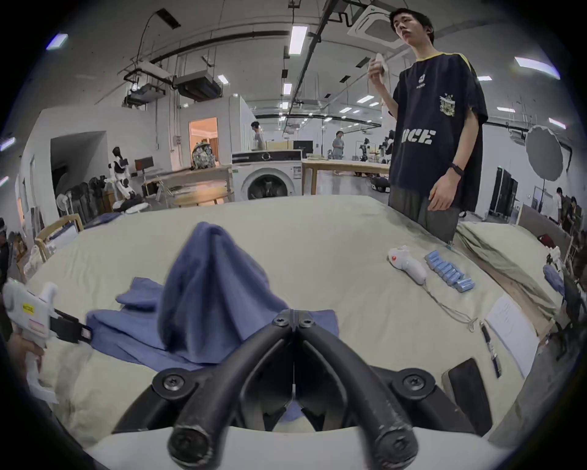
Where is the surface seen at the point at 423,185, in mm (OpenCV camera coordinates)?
(460, -175, 488)

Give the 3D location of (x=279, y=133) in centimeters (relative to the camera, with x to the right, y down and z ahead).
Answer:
(-60.4, -455.5, 692.4)

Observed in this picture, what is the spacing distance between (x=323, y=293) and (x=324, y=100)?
29.605 ft

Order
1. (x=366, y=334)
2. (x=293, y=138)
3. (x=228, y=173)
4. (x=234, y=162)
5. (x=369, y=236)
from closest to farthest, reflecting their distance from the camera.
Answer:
(x=366, y=334)
(x=369, y=236)
(x=234, y=162)
(x=228, y=173)
(x=293, y=138)

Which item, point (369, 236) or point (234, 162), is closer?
point (369, 236)

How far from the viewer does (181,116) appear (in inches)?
173.59

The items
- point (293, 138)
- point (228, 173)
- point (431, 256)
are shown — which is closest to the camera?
point (431, 256)

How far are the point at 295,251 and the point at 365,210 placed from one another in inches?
19.40

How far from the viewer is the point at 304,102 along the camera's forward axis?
20.960 feet

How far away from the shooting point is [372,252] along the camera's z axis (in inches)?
18.00

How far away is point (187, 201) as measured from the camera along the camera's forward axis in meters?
1.539

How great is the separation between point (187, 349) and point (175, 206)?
189.3 centimetres

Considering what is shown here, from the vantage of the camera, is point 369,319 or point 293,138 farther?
point 293,138

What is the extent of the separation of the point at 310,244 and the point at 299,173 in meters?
1.032

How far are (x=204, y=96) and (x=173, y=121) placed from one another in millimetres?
1373

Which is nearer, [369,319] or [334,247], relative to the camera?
[369,319]

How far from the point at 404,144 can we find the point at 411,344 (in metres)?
0.660

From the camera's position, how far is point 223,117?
15.744ft

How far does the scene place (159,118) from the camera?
3.758 metres

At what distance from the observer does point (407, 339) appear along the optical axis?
0.215m

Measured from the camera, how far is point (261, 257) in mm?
447

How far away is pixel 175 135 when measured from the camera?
4.463 metres

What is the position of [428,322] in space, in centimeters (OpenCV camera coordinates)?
(25.2, 16.4, 23.3)
